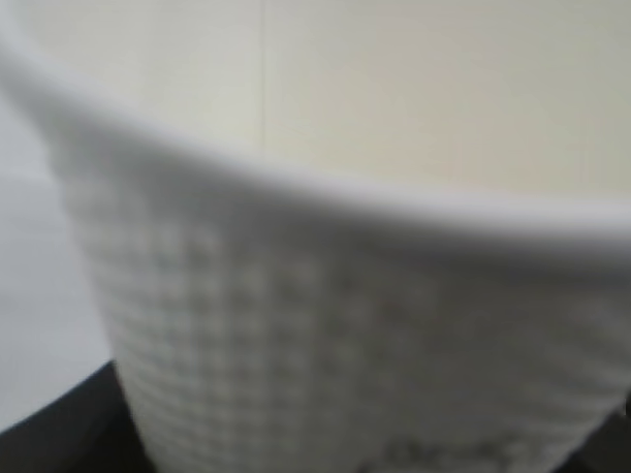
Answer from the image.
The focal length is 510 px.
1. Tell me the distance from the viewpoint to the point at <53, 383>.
21.3 centimeters, roughly.
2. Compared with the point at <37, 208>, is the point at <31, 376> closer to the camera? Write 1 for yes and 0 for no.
1
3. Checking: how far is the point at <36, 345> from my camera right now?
Maybe 22.7 centimeters.
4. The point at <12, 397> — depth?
The point at <12, 397> sits about 20.5 centimeters away.
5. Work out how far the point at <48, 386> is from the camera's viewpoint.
The point at <48, 386> sits about 21.2 centimeters away.
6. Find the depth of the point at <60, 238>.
Somewhere near 28.4 centimeters.
